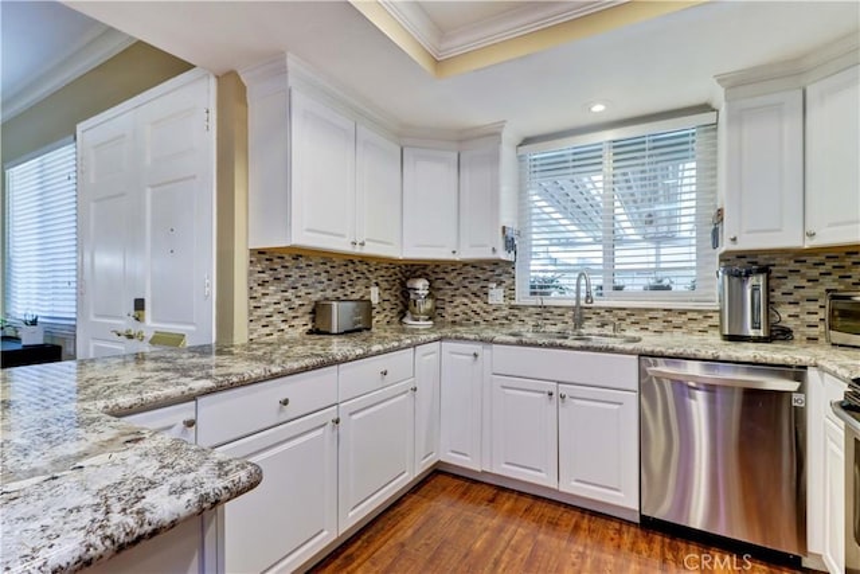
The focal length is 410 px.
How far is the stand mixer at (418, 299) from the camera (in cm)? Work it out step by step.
Opposite edges: (422, 277), (417, 327)
True size: about 36.1 cm
Size in the image = sqrt((422 - 417)^2 + (327 - 277)^2) = 50 px
Distance from the camera = focal length * true size / size in the image = 410 * 36.1 / 50 = 296.0 cm
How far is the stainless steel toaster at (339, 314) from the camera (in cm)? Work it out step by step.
Opposite edges: (312, 317), (372, 316)
True size: about 34.4 cm
Size in the image = sqrt((372 - 312)^2 + (317 - 316)^2) = 60 px
Distance from the camera = focal length * true size / size in the image = 410 * 34.4 / 60 = 235.1 cm
